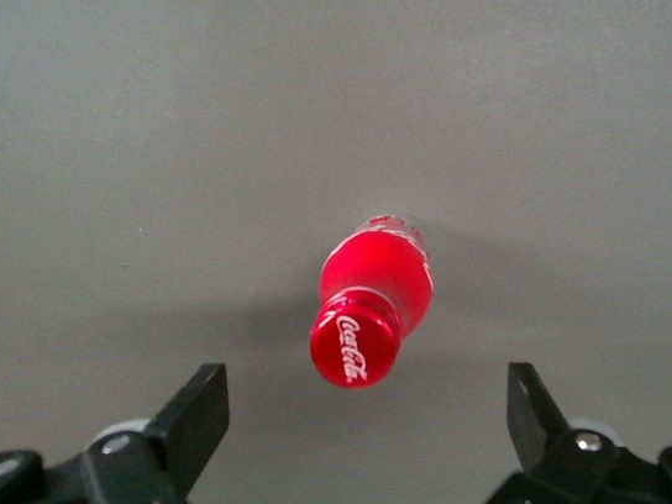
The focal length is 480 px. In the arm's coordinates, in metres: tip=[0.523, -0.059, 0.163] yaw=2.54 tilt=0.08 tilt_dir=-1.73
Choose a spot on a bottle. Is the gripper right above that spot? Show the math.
Bottle: pixel (377, 284)
Going straight down, the gripper lands at: (362, 371)
Gap right in the image ≈ 0.005 m
Gap up in the image ≈ 0.028 m
Image right, in the arm's axes = (cos(yaw), sin(yaw)) = (cos(2.54), sin(2.54)) = (-0.824, 0.566)
Image up, in the arm's axes = (-sin(yaw), cos(yaw)) = (-0.566, -0.824)
Move = gap right × image right + gap up × image up = 0.005 × (-0.824, 0.566) + 0.028 × (-0.566, -0.824) = (-0.020, -0.020) m
Goal = tip + move = (0.523, -0.059) + (-0.020, -0.020) = (0.503, -0.079) m
Distance to move = √((-0.020)² + (-0.020)²) = 0.028 m
Lined up (within 0.02 m)? 0.028 ≥ 0.02, so no
